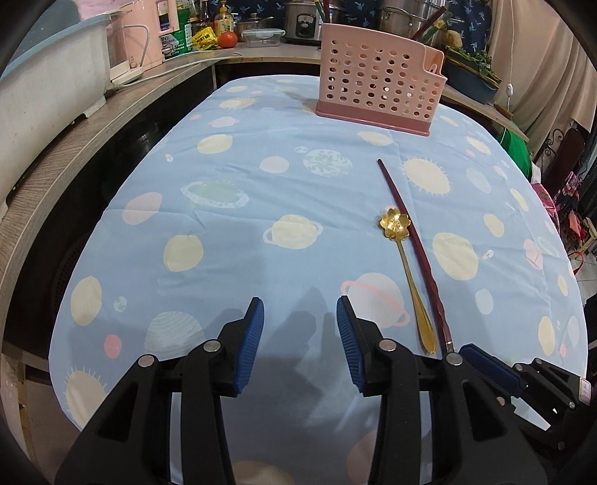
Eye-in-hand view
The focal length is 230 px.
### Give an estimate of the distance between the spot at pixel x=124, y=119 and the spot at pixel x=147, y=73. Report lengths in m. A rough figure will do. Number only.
0.31

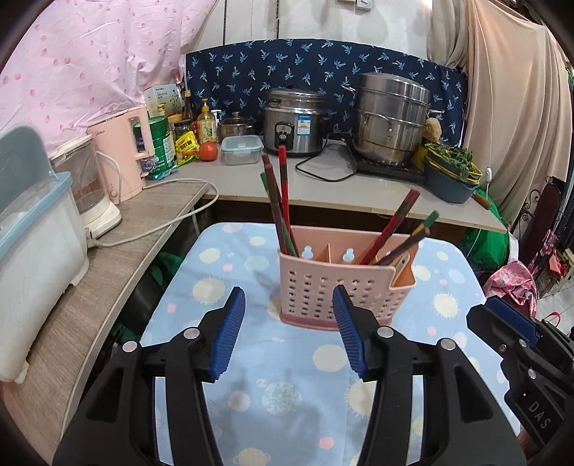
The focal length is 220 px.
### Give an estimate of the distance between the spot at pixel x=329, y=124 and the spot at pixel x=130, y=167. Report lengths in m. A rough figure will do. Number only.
0.91

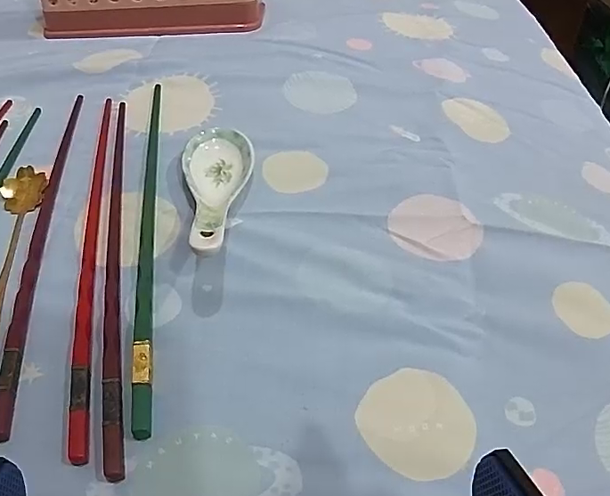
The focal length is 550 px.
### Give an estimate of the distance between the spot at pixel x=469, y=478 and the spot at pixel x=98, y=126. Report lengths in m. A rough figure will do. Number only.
0.28

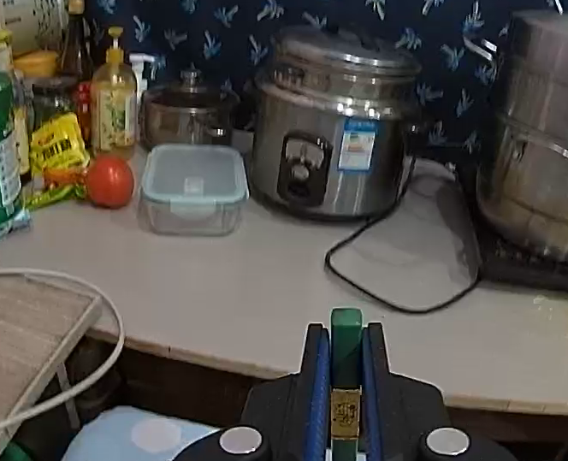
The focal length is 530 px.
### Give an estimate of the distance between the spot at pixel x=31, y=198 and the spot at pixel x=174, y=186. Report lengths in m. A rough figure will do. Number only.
0.24

